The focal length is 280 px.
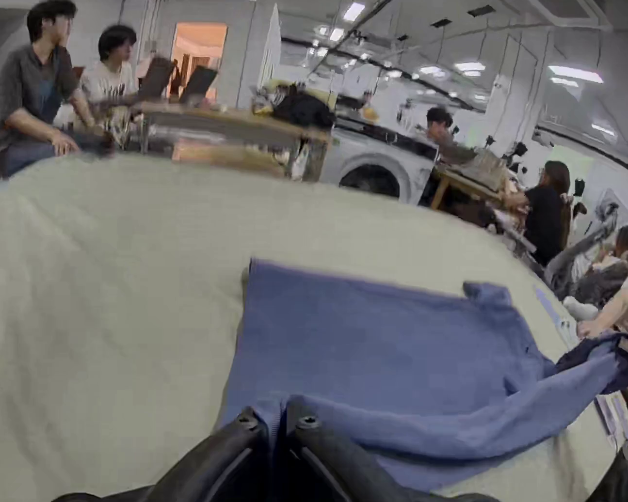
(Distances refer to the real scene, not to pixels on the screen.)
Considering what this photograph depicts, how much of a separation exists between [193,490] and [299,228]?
404 millimetres

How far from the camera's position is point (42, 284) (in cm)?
19.1

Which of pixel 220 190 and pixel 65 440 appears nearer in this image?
pixel 65 440

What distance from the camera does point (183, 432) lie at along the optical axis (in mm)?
157

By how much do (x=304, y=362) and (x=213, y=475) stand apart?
0.188 metres

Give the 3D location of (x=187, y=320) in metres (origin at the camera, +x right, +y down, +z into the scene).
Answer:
(-0.120, 0.065, 0.237)

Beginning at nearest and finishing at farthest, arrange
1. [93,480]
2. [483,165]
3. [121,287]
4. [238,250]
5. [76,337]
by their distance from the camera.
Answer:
[93,480] → [76,337] → [121,287] → [238,250] → [483,165]

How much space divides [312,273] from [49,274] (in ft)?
1.041

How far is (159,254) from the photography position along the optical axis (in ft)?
0.949

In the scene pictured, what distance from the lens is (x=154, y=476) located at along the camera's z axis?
0.396 ft

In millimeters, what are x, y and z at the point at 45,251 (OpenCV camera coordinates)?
(-315, -11, 222)

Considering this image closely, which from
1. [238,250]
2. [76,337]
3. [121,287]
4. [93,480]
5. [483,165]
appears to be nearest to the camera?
[93,480]

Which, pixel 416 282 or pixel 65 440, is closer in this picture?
pixel 65 440

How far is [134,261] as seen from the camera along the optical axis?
10.50 inches

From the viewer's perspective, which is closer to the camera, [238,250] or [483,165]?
[238,250]

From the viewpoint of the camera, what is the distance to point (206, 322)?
9.51 inches

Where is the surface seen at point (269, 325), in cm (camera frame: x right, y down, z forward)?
(-4.3, 7.3, 26.2)

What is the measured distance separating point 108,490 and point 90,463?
2.4 centimetres

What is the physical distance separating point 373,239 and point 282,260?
210mm

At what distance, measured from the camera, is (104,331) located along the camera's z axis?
191 mm

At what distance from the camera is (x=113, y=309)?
0.693ft

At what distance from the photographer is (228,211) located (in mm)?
412
